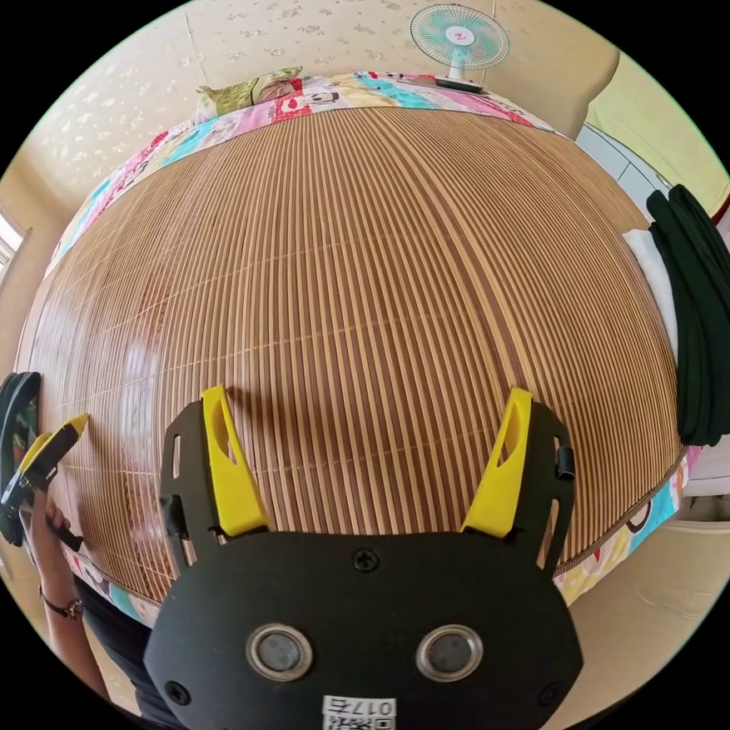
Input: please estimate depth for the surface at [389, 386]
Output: ~12.4 centimetres
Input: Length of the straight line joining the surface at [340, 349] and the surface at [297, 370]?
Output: ~2.7 centimetres
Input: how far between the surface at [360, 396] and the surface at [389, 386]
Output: ~1.6 centimetres
